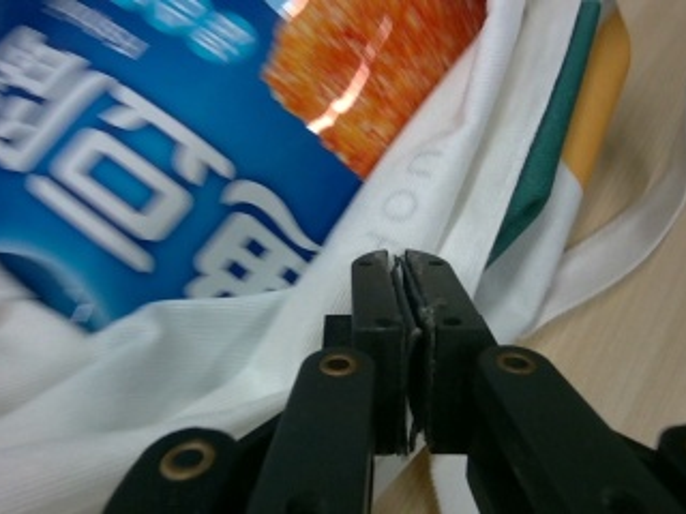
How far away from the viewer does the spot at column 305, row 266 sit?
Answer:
Estimated at 11.6 centimeters.
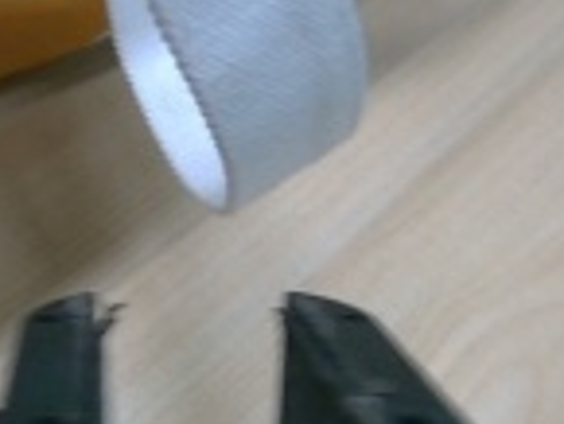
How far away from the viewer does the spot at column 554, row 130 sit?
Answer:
Estimated at 25.5 centimeters.
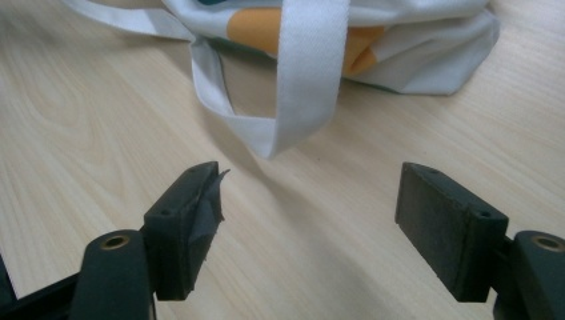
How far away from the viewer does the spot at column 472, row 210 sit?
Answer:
Estimated at 6.7 centimeters.
